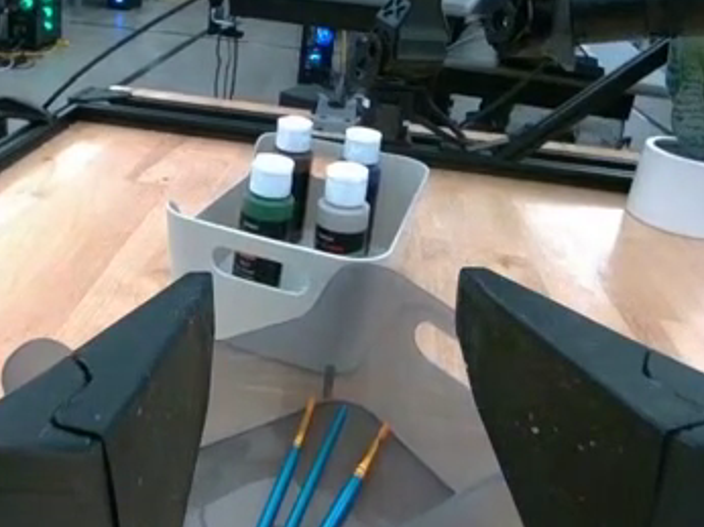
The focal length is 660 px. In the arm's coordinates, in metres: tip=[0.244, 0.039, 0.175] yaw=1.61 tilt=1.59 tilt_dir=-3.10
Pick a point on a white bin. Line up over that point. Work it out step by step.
White bin: pixel (306, 281)
Where the gripper would land: below the picture
Offset right in the picture ≈ 0.017 m
Offset up in the picture ≈ 0.223 m
Picture right, in the arm's axes = (cos(yaw), sin(yaw)) = (cos(1.61), sin(1.61)) = (-0.039, 0.999)
Picture up, in the arm's axes = (-sin(yaw), cos(yaw)) = (-0.999, -0.039)
Move = offset right × picture right + offset up × picture up = 0.017 × (-0.039, 0.999) + 0.223 × (-0.999, -0.039) = (-0.223, 0.008) m
Target = tip + move = (0.244, 0.039) + (-0.223, 0.008) = (0.021, 0.047) m
Length of the move = √((-0.223)² + 0.008²) = 0.223 m
Lined up already (within 0.02 m)? 0.223 ≥ 0.02, so no
